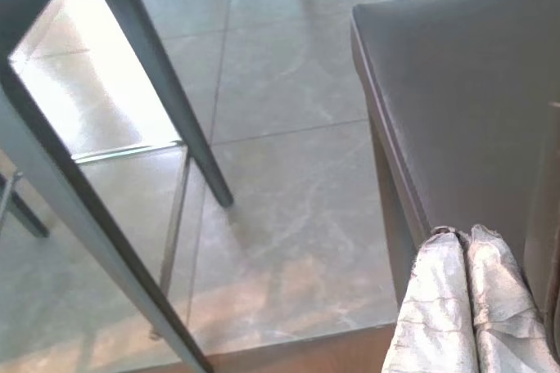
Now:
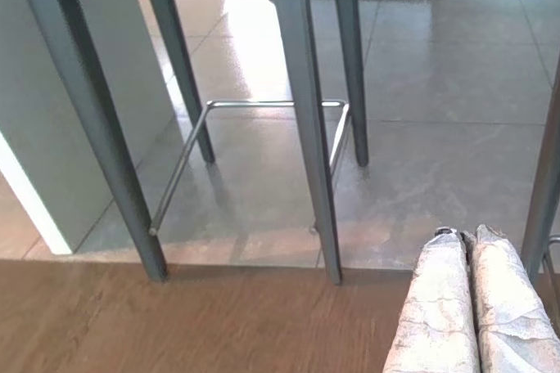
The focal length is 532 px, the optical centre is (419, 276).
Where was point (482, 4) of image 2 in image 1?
out of view
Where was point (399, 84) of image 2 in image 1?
[262, 86]
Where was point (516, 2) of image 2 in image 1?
out of view
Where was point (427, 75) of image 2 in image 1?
[294, 68]
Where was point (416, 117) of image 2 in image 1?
[285, 127]
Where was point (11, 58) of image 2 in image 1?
out of view
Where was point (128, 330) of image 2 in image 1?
out of view
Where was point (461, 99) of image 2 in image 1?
[335, 93]
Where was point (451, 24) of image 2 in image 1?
out of view
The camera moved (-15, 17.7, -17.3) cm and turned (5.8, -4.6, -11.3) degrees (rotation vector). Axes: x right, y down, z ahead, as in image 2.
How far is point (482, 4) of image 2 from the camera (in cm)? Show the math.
Match in image 1: out of view, so can't triangulate
Depth: about 220.9 cm
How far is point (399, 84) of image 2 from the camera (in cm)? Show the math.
Match in image 1: (262, 86)
Lens distortion: small
Without the rotation = (262, 86) rotated by (-5.8, 4.6, 11.3) degrees = (344, 126)
Parallax in x = 344 - 399 = -55 px
Pixels from centre = 344 - 419 = -75 px
Depth = (focal length * move right - pixels from centre * move ahead) / parallax = (532 * (-15) - (-75) * (-17.3)) / (-55) = (-7980 - 1297.5) / (-55) = -9277.5 / (-55) = 168.7 cm
